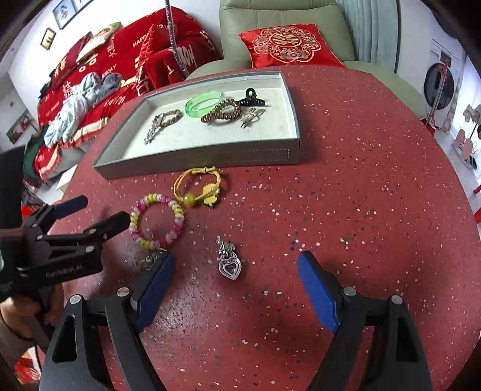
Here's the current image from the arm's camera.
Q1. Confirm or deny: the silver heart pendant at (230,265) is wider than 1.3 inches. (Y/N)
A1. N

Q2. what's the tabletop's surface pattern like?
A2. fine speckles

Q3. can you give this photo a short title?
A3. sorting jewelry at home

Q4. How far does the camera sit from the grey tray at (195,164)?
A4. The camera is separated from the grey tray at (195,164) by 8.0 inches.

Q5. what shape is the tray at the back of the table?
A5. it's a rectangle with low sides.

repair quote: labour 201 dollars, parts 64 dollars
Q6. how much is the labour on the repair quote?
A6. the labour is 201 dollars.

